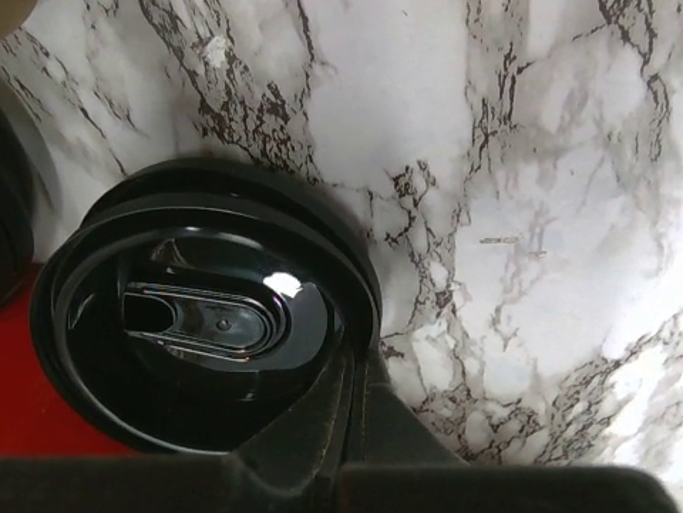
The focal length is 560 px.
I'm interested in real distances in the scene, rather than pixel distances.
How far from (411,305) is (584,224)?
5.9cm

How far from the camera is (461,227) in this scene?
0.156 m

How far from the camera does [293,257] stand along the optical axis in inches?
5.58

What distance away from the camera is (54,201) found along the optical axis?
187 mm

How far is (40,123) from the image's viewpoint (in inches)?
6.62

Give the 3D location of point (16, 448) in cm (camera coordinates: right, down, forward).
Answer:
(-9.5, 5.6, 16.5)

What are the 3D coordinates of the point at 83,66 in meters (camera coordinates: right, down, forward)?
(-0.067, -0.049, 0.153)

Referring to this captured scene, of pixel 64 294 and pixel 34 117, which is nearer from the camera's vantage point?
pixel 64 294

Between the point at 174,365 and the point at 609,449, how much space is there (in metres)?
0.160

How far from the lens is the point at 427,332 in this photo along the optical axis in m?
0.184

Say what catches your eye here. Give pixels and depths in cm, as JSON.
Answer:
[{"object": "black lid", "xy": [197, 328], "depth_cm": 16.5}]

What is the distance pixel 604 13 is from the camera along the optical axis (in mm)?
115

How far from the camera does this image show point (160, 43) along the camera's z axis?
0.144 m

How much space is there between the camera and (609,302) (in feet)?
0.522

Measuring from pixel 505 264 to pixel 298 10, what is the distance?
8.7 cm

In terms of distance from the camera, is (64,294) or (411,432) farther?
(64,294)

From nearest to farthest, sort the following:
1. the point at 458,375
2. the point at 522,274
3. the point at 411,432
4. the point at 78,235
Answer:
the point at 411,432 < the point at 78,235 < the point at 522,274 < the point at 458,375

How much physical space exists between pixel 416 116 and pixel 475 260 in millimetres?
47
